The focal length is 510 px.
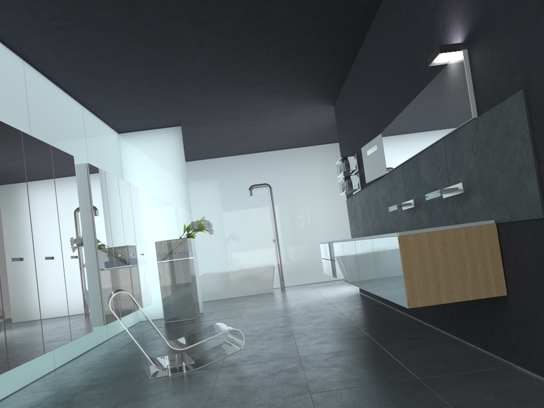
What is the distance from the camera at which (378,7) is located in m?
6.17

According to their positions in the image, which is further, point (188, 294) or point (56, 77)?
point (188, 294)

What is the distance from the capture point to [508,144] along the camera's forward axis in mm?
3403

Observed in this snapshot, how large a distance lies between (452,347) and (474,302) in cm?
48

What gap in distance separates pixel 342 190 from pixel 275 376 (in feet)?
17.7

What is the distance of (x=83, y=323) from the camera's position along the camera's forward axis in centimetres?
603

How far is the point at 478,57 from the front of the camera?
147 inches

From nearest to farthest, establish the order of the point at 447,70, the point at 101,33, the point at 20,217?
the point at 447,70, the point at 20,217, the point at 101,33

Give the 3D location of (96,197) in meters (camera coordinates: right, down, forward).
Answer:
(-2.45, -0.08, 7.13)

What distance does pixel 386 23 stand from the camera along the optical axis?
5.97 meters

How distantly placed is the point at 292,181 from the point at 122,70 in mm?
7574

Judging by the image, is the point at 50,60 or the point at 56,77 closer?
the point at 50,60

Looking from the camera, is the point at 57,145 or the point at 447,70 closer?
the point at 447,70

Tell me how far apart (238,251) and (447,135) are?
9.95 meters

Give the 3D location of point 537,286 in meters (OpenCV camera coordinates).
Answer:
(1.72, 0.53, 3.26)

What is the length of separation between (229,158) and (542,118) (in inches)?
453

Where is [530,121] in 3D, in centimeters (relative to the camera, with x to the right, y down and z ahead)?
(159, -51, 313)

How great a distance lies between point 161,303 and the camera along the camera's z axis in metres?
10.0

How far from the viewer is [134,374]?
5151 millimetres

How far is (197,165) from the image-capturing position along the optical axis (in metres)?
14.1

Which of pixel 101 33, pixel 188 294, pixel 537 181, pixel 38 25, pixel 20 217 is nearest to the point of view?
pixel 537 181

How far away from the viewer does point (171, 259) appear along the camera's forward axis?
930cm

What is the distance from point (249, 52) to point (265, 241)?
7595 millimetres
